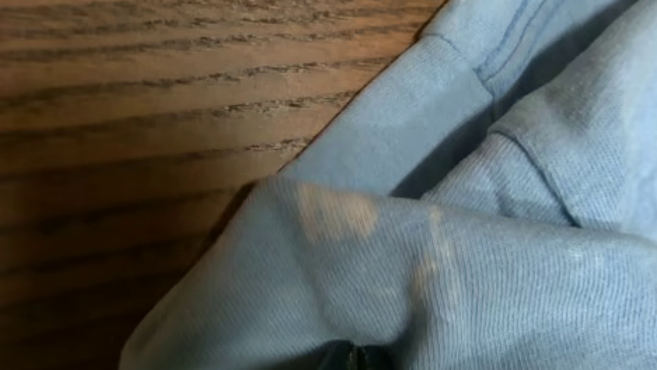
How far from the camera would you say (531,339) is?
0.07 m

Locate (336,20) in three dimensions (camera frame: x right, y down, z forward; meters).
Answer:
(0.002, -0.034, 0.097)

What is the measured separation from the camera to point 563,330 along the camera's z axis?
0.07 meters

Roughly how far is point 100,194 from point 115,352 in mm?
29

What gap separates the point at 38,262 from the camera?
0.264 feet

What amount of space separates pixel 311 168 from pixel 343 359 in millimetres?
37

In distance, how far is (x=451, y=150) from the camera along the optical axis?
9.9cm

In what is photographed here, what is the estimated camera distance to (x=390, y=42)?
10.1 centimetres

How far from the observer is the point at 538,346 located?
0.240 feet

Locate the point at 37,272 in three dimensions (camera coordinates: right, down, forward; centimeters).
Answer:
(-5.0, 1.5, 8.0)

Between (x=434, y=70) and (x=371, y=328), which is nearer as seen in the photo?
(x=371, y=328)

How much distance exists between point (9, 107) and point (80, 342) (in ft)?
0.14

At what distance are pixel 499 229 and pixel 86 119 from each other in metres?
0.07

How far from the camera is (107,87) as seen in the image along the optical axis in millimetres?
84

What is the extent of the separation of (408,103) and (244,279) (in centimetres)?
4.9

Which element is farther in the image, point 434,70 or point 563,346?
point 434,70

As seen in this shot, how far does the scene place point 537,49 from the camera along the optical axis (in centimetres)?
10.7

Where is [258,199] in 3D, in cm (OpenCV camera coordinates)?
(-1.2, 0.3, 8.2)

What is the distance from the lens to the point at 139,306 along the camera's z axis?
0.09 m

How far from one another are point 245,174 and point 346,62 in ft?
0.10
